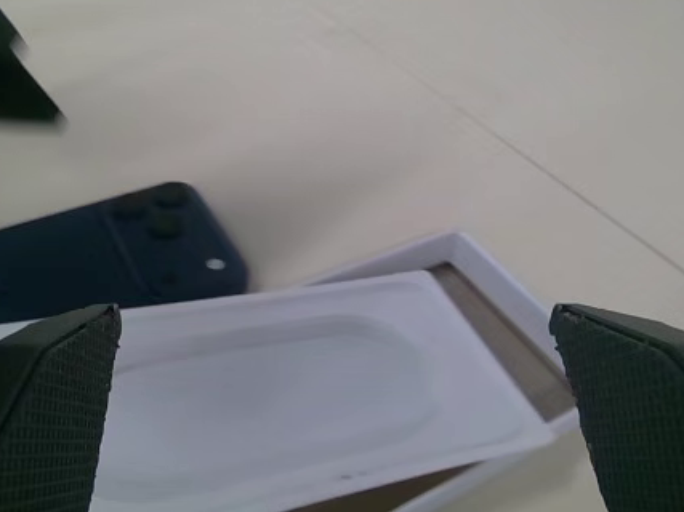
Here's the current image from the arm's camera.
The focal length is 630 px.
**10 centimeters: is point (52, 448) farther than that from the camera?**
nope

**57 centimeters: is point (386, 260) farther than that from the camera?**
nope

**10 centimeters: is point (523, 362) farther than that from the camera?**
yep

